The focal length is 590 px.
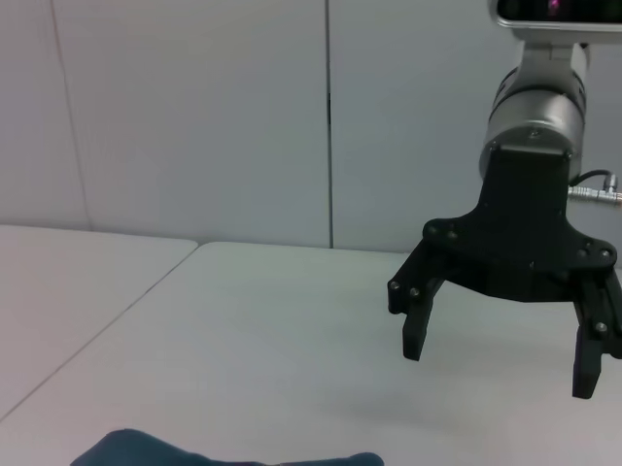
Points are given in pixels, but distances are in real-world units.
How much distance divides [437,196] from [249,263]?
27.2 centimetres

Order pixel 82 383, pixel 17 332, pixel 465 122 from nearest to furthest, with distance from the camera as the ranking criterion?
pixel 82 383 → pixel 17 332 → pixel 465 122

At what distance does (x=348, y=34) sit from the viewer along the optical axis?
2.491 feet

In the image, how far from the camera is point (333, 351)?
58.5 cm

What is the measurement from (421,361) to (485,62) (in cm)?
38.9

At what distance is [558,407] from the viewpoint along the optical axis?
1.619 ft

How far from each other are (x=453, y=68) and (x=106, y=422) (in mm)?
562

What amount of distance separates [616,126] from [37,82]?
2.599 ft

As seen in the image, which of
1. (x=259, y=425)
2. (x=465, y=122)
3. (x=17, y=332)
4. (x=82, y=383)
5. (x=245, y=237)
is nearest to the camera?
(x=259, y=425)

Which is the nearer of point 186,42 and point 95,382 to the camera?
point 95,382

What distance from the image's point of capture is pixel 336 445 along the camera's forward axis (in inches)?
17.82

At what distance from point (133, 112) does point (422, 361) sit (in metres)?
0.56

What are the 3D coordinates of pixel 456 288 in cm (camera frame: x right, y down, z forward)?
(18.4, 6.3, 71.9)

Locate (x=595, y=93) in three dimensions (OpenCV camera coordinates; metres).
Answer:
(0.340, -0.168, 0.699)

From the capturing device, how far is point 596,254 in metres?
0.32

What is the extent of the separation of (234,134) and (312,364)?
0.40 m

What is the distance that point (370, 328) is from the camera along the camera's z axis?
0.63m

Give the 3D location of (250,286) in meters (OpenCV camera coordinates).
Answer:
(-0.068, 0.062, 0.738)

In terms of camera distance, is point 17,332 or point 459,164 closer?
point 17,332

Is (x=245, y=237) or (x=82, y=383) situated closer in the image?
(x=82, y=383)

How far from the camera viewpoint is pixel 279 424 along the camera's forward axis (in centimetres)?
47.8

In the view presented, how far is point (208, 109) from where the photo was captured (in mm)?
840

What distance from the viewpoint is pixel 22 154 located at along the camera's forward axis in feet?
3.08
